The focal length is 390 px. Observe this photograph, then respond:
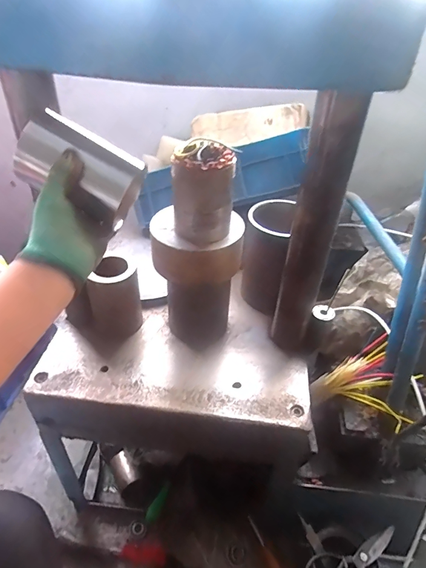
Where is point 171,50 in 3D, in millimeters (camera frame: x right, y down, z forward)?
(-41, -229, 378)

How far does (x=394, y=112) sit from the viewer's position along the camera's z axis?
936mm

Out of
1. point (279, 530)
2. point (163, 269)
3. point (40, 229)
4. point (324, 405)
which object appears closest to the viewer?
point (40, 229)

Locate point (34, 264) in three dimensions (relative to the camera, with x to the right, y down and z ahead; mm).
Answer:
(-183, -20, 396)

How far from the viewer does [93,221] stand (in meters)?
0.511

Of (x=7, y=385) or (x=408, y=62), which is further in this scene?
(x=7, y=385)

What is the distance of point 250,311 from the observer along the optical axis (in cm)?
76.9

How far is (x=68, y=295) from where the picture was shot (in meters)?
0.417

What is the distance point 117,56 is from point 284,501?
869 mm

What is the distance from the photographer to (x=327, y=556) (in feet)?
2.280

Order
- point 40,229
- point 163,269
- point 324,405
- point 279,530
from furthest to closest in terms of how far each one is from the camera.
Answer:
point 279,530, point 324,405, point 163,269, point 40,229

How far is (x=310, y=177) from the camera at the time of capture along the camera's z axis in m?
0.513

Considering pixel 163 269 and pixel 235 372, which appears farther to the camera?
pixel 235 372

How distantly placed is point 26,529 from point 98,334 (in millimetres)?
337

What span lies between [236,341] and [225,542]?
1.515 ft

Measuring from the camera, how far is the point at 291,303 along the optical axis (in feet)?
2.130

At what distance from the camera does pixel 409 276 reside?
0.583 meters

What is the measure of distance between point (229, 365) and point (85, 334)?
0.276 m

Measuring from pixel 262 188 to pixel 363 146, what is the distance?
36.7cm

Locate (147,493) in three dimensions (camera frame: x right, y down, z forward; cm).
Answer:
(-14.5, 46.9, 86.1)

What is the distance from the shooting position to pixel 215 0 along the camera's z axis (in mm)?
355

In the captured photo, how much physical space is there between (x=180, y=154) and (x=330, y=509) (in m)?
0.750

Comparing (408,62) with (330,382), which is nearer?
(408,62)
